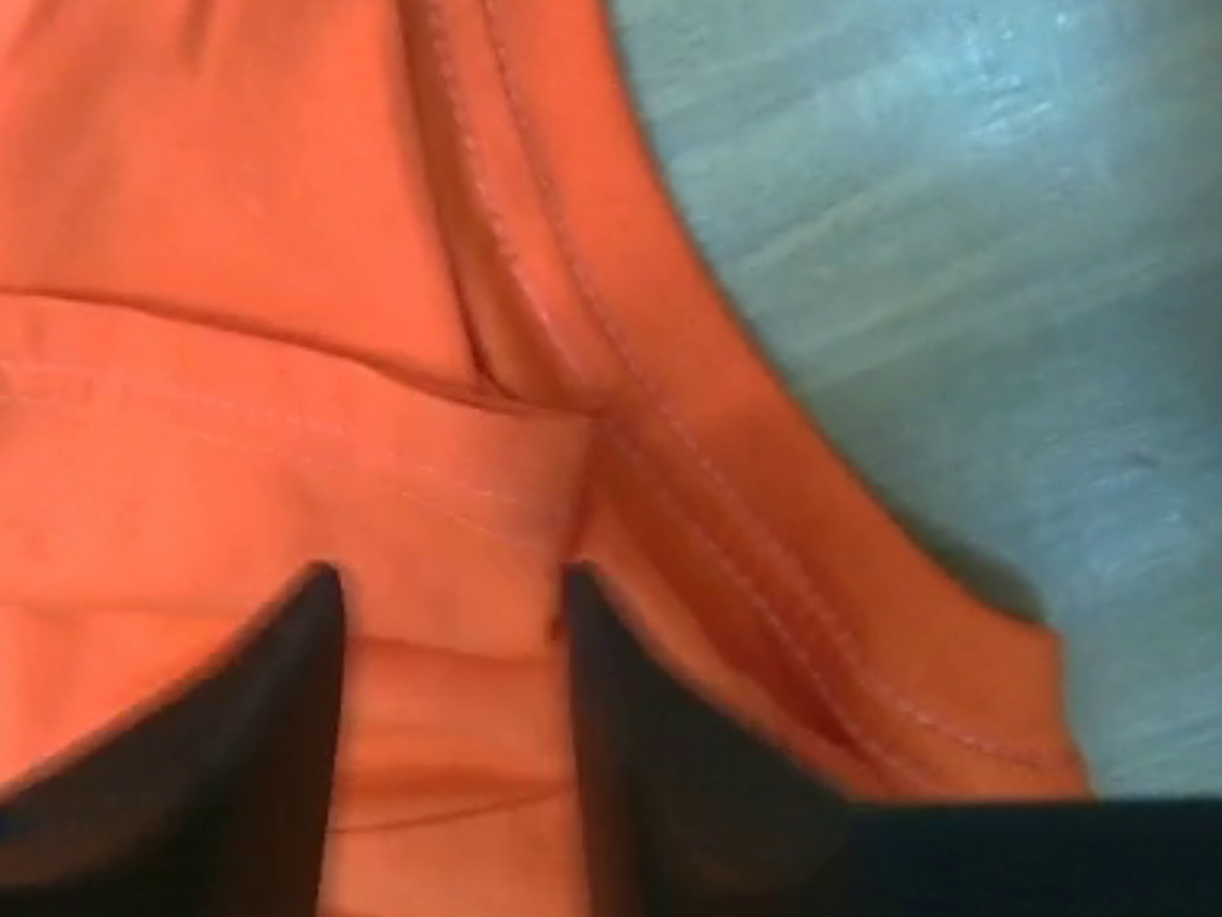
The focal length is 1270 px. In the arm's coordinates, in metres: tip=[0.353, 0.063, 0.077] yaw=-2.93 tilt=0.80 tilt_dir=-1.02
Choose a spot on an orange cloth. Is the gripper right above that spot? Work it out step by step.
Orange cloth: at (181, 230)
Spot straight below the gripper: (559, 520)
Error right in the image ≈ -0.067 m
Error up in the image ≈ 0.045 m
Image right, in the arm's axes = (cos(yaw), sin(yaw)) = (cos(-2.93), sin(-2.93)) = (-0.978, -0.210)
Image up, in the arm's axes = (-sin(yaw), cos(yaw)) = (0.210, -0.978)
Move = error right · image right + error up · image up = -0.067 · (-0.978, -0.210) + 0.045 · (0.210, -0.978) = (0.075, -0.030) m
New position = tip + move = (0.353, 0.063) + (0.075, -0.030) = (0.428, 0.033) m
Distance to move = √(0.075² + (-0.030)²) = 0.081 m
Lined up (within 0.02 m)? 0.081 ≥ 0.02, so no
